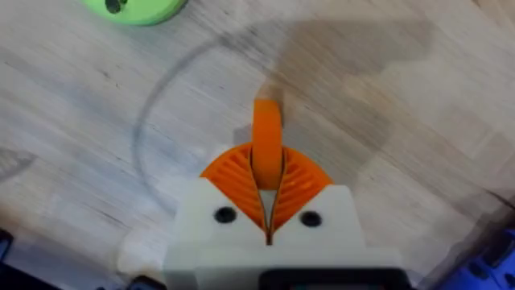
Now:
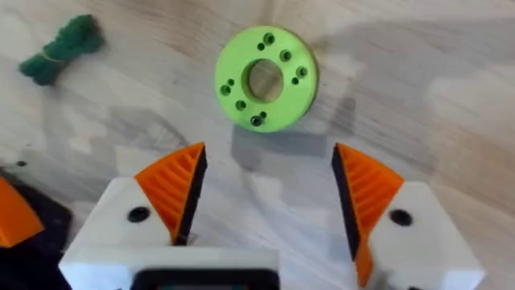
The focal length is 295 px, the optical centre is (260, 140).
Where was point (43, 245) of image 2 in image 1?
out of view
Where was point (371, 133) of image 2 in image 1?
[249, 46]
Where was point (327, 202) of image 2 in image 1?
[198, 122]
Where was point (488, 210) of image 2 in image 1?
[346, 138]
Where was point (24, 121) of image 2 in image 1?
out of view
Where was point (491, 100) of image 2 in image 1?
[361, 25]
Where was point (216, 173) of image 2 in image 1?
[64, 76]
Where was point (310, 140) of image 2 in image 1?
[183, 46]
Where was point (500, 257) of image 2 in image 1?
[351, 183]
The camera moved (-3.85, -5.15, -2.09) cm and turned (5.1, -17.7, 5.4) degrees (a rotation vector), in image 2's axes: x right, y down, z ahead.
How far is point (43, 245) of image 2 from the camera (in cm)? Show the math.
In image 1: out of view, so can't triangulate
Depth by eye ≈ 38.2 cm
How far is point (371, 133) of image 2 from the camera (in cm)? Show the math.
In image 1: (249, 46)
Lens distortion: small
With the camera's turn undone = (249, 46) rotated by (-5.1, 17.7, -5.4) degrees = (333, 69)
Disparity in y = 69 − 133 = -64 px
Pixels from centre = 69 − 140 = -71 px
Depth = (focal length × move down − pixels from centre × move ahead) / disparity = (295 × (-5.15) − (-71) × (-2.09)) / (-64) = (-1519.25 − 148.39) / (-64) = -1667.64 / (-64) = 26.1 cm
